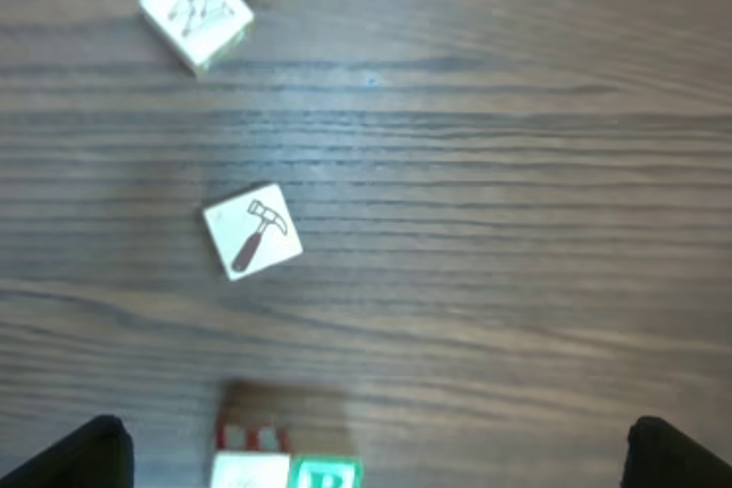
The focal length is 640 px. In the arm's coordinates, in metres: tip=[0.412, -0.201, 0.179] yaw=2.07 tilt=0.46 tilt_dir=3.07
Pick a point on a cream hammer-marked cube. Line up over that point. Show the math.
Cream hammer-marked cube: pixel (250, 219)
Where the gripper would land: (252, 276)
Offset right in the picture ≈ -0.003 m
Offset up in the picture ≈ 0.026 m
Picture right, in the arm's axes = (cos(yaw), sin(yaw)) = (cos(2.07), sin(2.07)) = (-0.479, 0.878)
Picture up, in the arm's axes = (-sin(yaw), cos(yaw)) = (-0.878, -0.479)
Move = offset right × picture right + offset up × picture up = -0.003 × (-0.479, 0.878) + 0.026 × (-0.878, -0.479) = (-0.021, -0.015) m
New position = tip + move = (0.412, -0.201) + (-0.021, -0.015) = (0.391, -0.216) m
Distance to move = √((-0.021)² + (-0.015)²) = 0.026 m
Lined up to begin with (within 0.02 m)? 0.026 ≥ 0.02, so no
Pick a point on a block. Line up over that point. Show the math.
Block: pixel (193, 6)
Where the gripper would land: (252, 276)
Offset right in the picture ≈ -0.023 m
Offset up in the picture ≈ 0.104 m
Picture right, in the arm's axes = (cos(yaw), sin(yaw)) = (cos(2.07), sin(2.07)) = (-0.479, 0.878)
Picture up, in the arm's axes = (-sin(yaw), cos(yaw)) = (-0.878, -0.479)
Move = offset right × picture right + offset up × picture up = -0.023 × (-0.479, 0.878) + 0.104 × (-0.878, -0.479) = (-0.080, -0.070) m
New position = tip + move = (0.412, -0.201) + (-0.080, -0.070) = (0.332, -0.271) m
Distance to move = √((-0.080)² + (-0.070)²) = 0.106 m
Lined up to begin with (within 0.02 m)? 0.106 ≥ 0.02, so no
